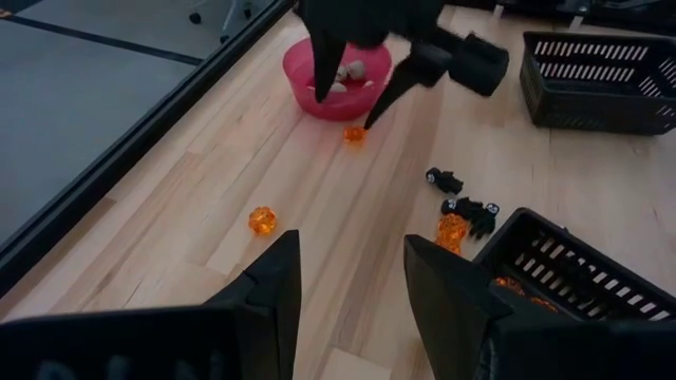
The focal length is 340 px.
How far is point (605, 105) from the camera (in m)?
0.319
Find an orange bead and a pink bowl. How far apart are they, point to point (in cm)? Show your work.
Orange bead: at (261, 217), depth: about 28.9 cm
Pink bowl: at (343, 106), depth: about 35.9 cm
Difference across the image: about 13.2 cm
Depth difference = 35.9 - 28.9 = 7.0 cm
Distance = sqrt(difference across the image^2 + depth difference^2) = sqrt(13.2^2 + 7.0^2) = 14.9 cm
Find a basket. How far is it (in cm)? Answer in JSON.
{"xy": [597, 78], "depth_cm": 40.2}
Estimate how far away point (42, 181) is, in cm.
143.5
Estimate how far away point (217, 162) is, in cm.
34.4
